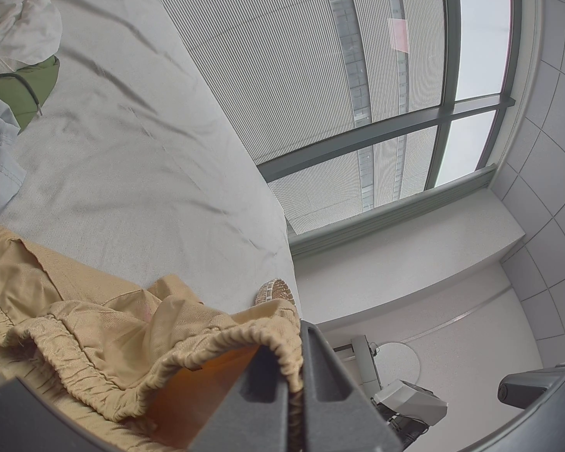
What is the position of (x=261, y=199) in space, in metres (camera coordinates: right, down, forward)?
(-0.124, -0.158, 1.171)

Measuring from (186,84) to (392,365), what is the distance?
10.095 feet

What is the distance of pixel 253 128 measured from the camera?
1271 mm

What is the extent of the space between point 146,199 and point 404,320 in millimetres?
2839

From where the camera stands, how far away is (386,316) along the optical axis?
226.3 centimetres

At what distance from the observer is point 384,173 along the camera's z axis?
165.7cm

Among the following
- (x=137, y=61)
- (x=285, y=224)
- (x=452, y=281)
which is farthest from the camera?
(x=452, y=281)

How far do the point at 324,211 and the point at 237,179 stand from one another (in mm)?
1225

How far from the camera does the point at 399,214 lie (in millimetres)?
1940

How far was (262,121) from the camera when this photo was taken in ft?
4.07

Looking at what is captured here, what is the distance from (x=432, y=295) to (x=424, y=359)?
807 millimetres

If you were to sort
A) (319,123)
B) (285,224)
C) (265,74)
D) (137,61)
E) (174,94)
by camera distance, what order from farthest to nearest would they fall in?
1. (285,224)
2. (319,123)
3. (265,74)
4. (174,94)
5. (137,61)

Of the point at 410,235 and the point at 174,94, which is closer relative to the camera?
the point at 174,94

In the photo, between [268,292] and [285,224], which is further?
[285,224]

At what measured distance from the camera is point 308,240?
79.76 inches

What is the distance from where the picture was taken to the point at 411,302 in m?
2.06

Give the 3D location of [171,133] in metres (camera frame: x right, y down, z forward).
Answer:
(-0.297, -0.244, 0.465)

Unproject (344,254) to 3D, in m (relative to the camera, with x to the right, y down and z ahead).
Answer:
(0.686, 0.322, 2.149)

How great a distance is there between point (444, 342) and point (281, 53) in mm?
3258

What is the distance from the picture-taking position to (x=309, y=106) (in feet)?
3.94

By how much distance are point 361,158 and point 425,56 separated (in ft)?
3.07

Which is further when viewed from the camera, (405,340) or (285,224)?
(405,340)

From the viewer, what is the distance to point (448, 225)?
184.2 cm
